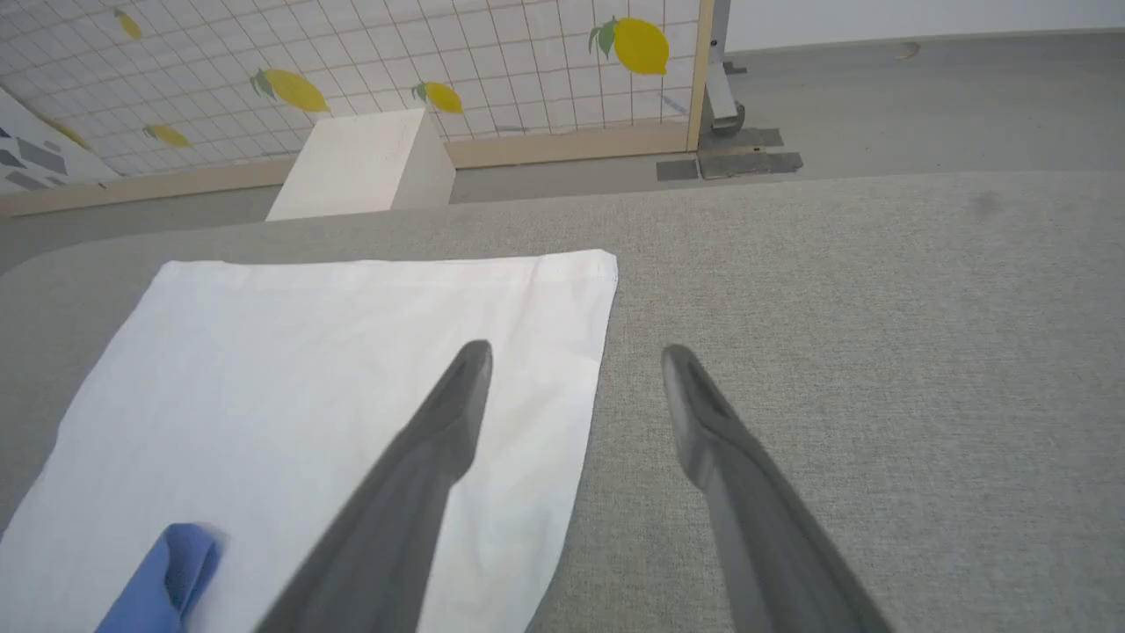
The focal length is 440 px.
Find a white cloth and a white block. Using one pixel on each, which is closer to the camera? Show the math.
White cloth: at (308, 370), depth ~ 25.3 cm
White block: at (360, 163), depth ~ 72.3 cm
Compare the depths: 25.3 < 72.3
Answer: white cloth
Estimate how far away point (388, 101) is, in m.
0.77
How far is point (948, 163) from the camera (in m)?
0.69
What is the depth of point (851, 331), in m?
0.22
